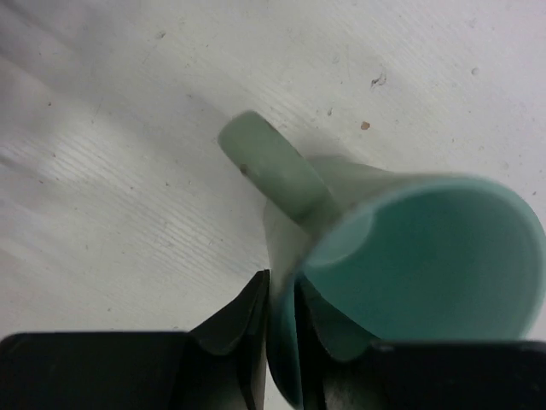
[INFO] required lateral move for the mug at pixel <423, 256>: Right.
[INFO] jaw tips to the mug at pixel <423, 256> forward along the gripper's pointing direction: 1.0 centimeters.
